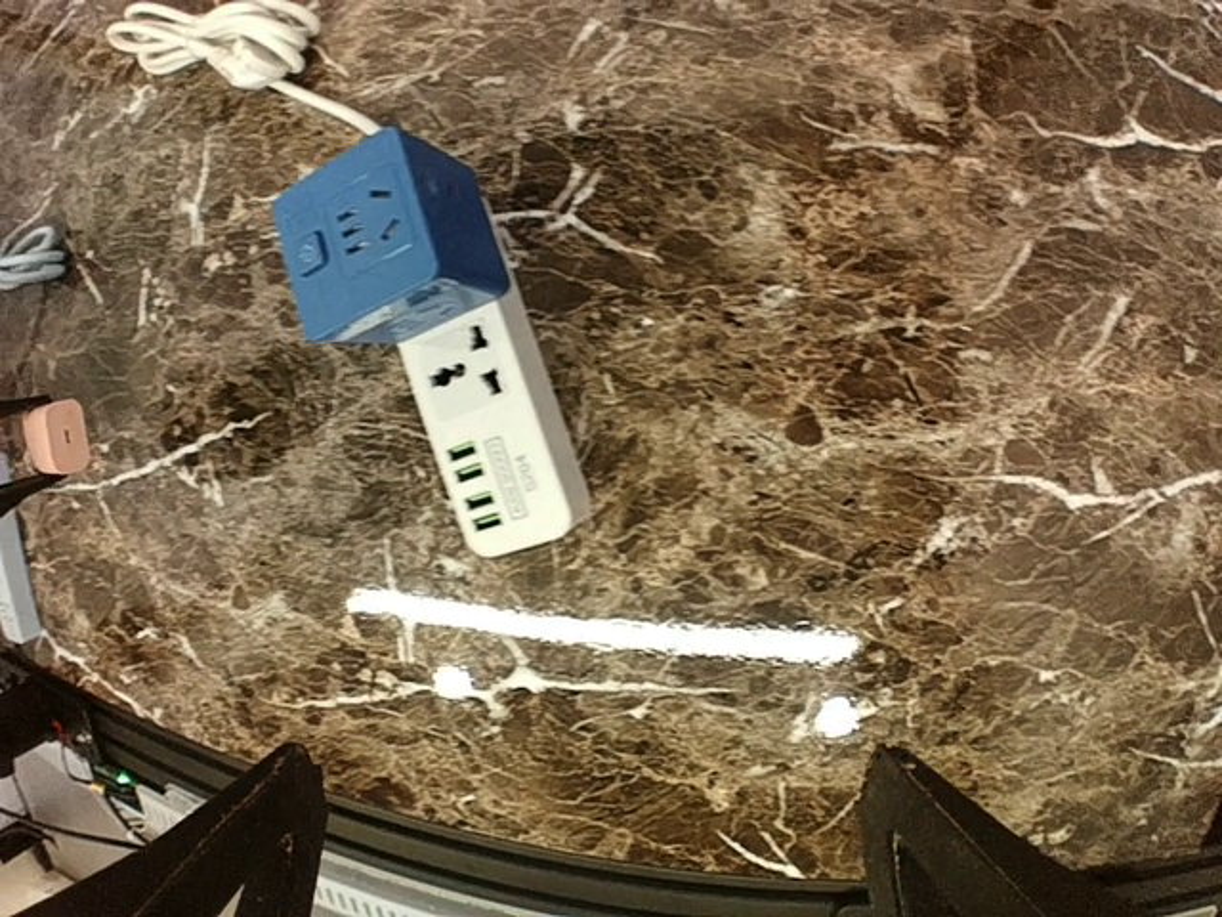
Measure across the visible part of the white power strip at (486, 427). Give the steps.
Physical size ≈ 5.5 cm
Edge pixels: (433, 446), (556, 404)
Apparent size = √((556 - 433)² + (446 - 404)²) = 130 px
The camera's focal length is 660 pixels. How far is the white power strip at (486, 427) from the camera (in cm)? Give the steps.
Depth = focal length · physical size / apparent size = 660 · 5.5 / 130 = 27.9 cm
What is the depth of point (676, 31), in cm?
24.7
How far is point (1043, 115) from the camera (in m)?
0.21
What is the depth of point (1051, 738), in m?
0.25
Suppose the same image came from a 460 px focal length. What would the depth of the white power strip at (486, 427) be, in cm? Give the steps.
Depth = focal length · physical size / apparent size = 460 · 5.5 / 130 = 19.5 cm
